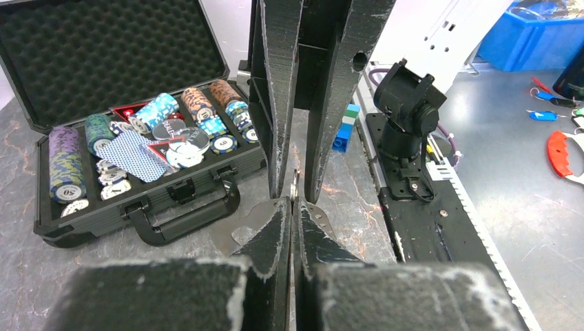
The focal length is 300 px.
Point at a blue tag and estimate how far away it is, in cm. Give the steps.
Location: (548, 116)
Opposite edges: (529, 116), (558, 116)
Apparent span = 558 - 529 = 29 px
Physical span ~ 5.3 cm
Depth = focal length * physical span / apparent span = 300 * 5.3 / 29 = 54.8 cm
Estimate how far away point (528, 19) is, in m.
0.601
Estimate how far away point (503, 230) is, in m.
0.407
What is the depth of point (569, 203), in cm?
43.7
